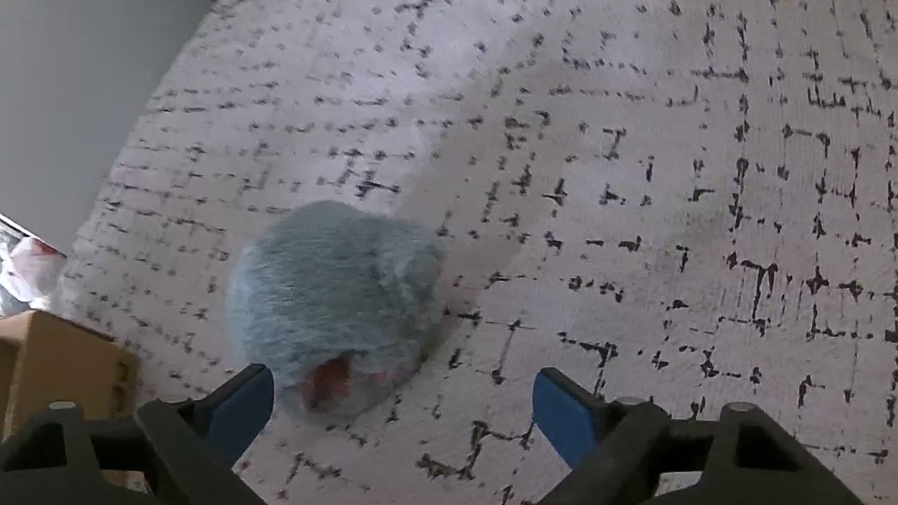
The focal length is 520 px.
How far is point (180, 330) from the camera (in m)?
0.329
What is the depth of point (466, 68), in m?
0.295
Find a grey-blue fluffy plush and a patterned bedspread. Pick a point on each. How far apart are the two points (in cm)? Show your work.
Grey-blue fluffy plush: pixel (332, 294), depth ≈ 18.6 cm
Patterned bedspread: pixel (662, 129), depth ≈ 21.0 cm
Offset in the image plane ≈ 16.0 cm
Depth offset = 21.0 - 18.6 = 2.4 cm
Distance = √(offset in the image plane² + depth offset²) = √(16.0² + 2.4²) = 16.2 cm
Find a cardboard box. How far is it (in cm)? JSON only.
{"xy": [32, 360], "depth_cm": 25.9}
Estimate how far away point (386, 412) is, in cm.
21.6
